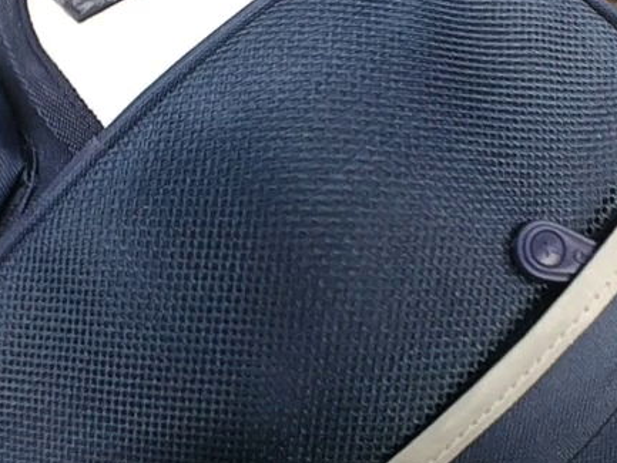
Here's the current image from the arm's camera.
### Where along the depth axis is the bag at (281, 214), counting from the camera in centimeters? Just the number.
9.8

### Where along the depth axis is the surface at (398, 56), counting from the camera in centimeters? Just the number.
10.8

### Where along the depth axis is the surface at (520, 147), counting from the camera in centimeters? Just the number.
9.9

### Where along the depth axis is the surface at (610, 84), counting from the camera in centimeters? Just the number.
10.1

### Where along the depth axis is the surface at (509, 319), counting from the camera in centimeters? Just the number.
8.9

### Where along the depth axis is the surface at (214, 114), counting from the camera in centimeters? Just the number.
10.5

